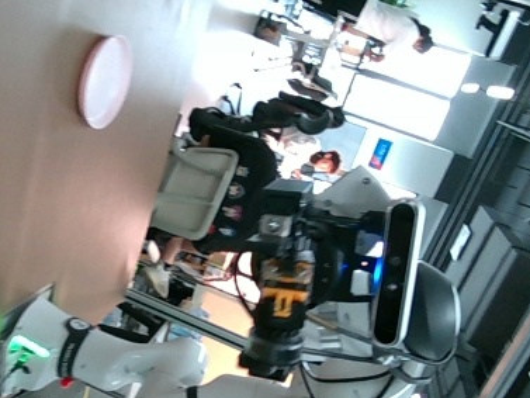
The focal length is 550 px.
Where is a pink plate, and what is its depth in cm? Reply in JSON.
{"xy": [106, 75], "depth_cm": 106.0}
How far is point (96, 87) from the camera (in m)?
1.042
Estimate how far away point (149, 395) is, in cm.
103.3
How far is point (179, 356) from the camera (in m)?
1.060
